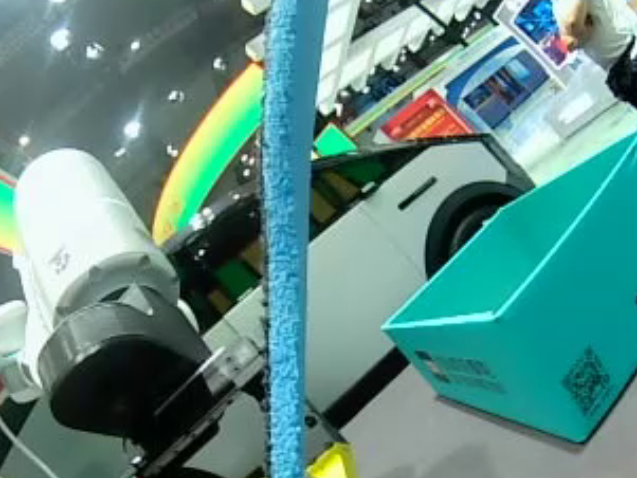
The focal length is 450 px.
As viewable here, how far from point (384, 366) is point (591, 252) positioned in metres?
2.37

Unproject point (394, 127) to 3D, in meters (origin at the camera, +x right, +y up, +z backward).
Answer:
(1.202, 1.785, -6.929)

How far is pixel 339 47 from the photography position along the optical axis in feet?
23.72

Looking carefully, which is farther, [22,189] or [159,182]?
[159,182]

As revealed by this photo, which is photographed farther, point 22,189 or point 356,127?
point 356,127

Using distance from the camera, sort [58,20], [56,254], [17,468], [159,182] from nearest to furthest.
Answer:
1. [56,254]
2. [17,468]
3. [58,20]
4. [159,182]

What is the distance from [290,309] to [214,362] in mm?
164

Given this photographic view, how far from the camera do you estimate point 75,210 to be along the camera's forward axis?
0.951 feet

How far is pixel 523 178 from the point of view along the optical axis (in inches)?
116.69

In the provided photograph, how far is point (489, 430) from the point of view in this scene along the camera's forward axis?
17.11 inches

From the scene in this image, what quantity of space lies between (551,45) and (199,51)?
17.760 feet

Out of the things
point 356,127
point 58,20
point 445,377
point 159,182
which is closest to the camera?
point 445,377

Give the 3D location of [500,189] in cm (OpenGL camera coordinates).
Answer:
(122.1, 37.1, -285.8)

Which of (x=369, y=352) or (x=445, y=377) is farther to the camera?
(x=369, y=352)

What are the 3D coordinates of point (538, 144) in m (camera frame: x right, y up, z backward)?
(3.070, 1.429, -5.713)

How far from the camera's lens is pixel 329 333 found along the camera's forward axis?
255.9 centimetres

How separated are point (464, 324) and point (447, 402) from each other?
0.942 feet

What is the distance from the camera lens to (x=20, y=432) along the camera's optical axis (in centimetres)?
219.0

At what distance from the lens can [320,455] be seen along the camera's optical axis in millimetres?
189

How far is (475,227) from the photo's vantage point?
2796mm

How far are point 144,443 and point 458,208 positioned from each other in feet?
9.02

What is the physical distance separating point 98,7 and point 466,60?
570.1 cm

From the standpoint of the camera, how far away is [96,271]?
0.25 meters
